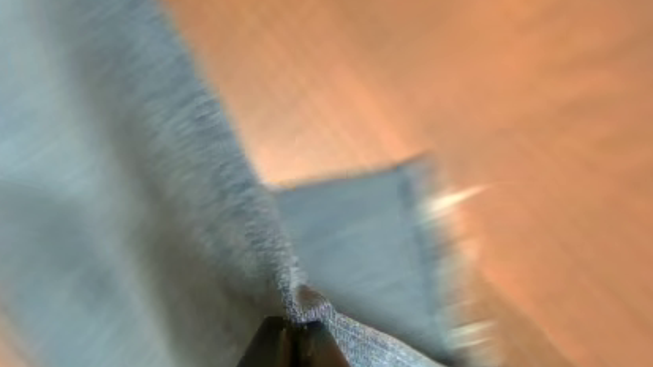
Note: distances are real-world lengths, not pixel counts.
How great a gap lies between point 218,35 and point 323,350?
181mm

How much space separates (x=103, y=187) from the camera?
0.685ft

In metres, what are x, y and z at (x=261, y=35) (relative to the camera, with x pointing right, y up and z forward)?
(-0.030, 0.069, 0.236)

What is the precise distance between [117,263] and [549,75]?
0.259 meters

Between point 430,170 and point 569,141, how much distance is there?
0.102m

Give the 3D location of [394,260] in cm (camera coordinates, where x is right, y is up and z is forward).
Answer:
(3.4, -3.9, 26.7)

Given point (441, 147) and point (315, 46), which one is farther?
point (441, 147)

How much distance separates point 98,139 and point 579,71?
0.909 ft

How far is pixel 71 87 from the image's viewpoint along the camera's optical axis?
20.2 cm

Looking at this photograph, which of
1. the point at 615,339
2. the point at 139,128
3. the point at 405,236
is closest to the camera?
the point at 139,128

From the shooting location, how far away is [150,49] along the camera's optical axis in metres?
0.210

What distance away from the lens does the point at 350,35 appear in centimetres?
25.4

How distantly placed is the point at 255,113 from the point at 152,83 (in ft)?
0.159

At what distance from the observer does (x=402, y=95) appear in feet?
0.879

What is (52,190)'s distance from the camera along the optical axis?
20.1 cm

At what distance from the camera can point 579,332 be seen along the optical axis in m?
0.325

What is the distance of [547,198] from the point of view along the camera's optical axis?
1.021ft

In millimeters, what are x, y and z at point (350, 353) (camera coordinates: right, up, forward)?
(11, -84, 259)

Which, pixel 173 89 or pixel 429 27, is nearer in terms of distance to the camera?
pixel 173 89

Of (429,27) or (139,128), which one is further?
(429,27)

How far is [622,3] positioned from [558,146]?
107 millimetres

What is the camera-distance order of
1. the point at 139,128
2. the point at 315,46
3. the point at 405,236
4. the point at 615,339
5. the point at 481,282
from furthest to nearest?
the point at 615,339 → the point at 481,282 → the point at 405,236 → the point at 315,46 → the point at 139,128

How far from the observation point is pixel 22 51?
0.193m
